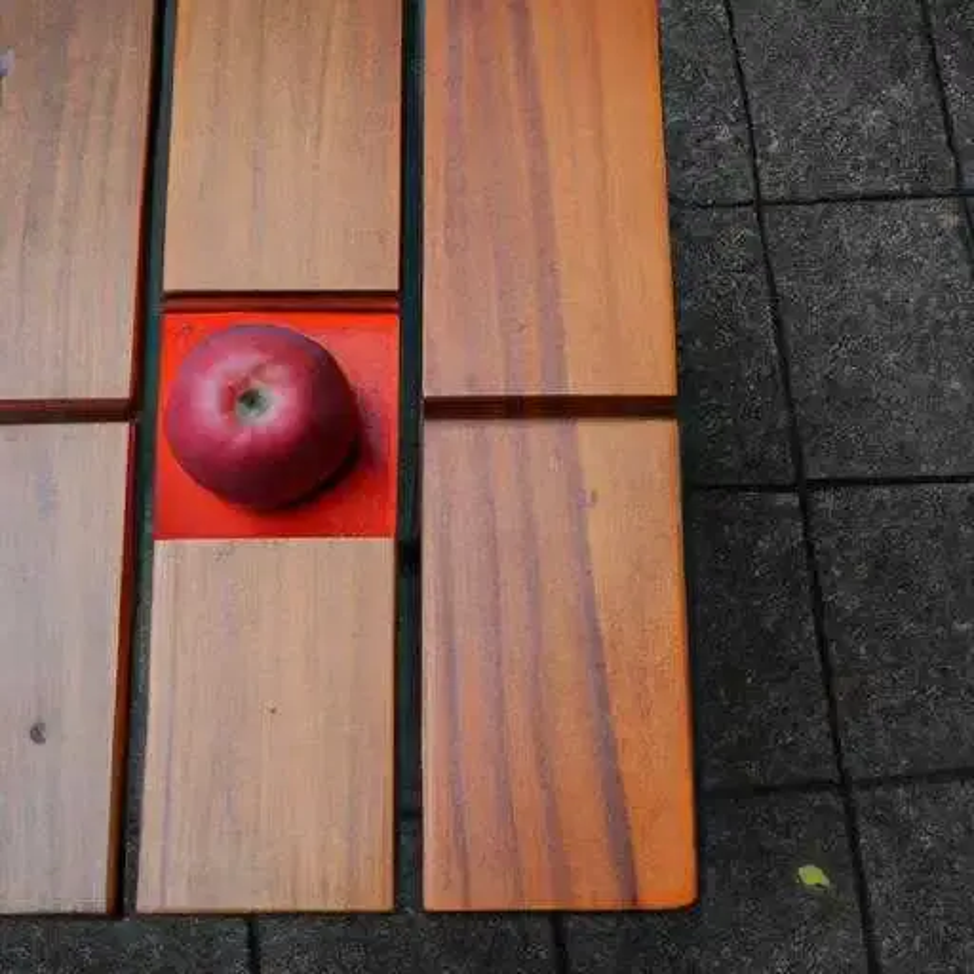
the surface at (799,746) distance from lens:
1115 millimetres.
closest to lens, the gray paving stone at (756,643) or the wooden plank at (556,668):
The wooden plank.
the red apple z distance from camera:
803 millimetres.
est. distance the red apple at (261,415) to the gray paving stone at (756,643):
434 millimetres.
